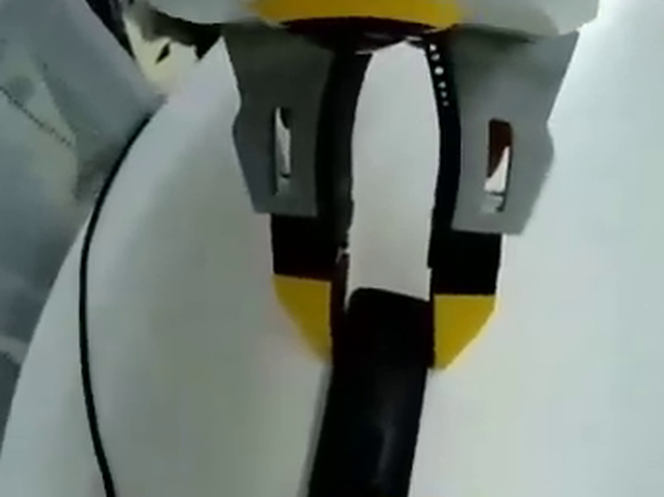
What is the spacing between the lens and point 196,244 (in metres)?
0.21

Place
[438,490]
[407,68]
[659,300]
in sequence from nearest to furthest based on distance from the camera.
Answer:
[438,490] → [659,300] → [407,68]

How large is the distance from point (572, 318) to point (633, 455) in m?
0.07

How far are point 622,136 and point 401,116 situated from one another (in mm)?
156

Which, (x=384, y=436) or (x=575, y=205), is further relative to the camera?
(x=575, y=205)

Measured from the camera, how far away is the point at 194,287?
19.4 centimetres

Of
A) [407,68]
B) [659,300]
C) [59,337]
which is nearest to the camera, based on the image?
[659,300]

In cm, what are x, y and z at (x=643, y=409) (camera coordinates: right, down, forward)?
(14.5, 7.3, 14.0)

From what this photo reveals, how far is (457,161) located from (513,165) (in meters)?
0.02

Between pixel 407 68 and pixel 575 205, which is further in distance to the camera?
pixel 407 68

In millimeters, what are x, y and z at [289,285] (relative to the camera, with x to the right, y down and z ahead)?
(-15, 13, 143)

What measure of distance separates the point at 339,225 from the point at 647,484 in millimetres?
180

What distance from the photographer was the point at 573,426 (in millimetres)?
143

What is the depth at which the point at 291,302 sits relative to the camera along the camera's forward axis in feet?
0.48

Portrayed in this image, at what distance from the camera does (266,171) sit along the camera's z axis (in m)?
0.12

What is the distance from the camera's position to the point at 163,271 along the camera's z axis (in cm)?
20.1

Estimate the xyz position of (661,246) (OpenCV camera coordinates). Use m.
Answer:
(0.188, -0.008, 0.181)

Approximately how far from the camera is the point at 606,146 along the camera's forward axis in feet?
0.72

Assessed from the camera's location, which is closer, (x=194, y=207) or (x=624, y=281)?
(x=624, y=281)

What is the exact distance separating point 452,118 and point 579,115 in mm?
200

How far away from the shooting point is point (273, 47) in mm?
100

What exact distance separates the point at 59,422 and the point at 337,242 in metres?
0.17

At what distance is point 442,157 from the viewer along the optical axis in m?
0.11
